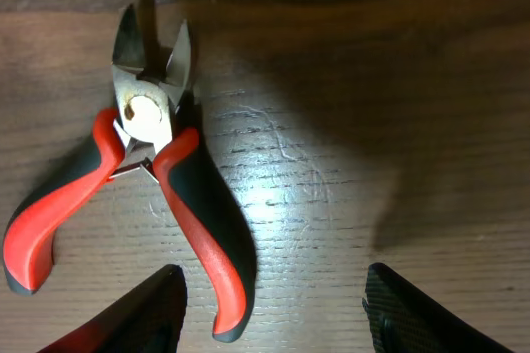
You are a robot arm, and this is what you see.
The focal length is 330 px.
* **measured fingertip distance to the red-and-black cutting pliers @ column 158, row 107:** 5.9 cm.
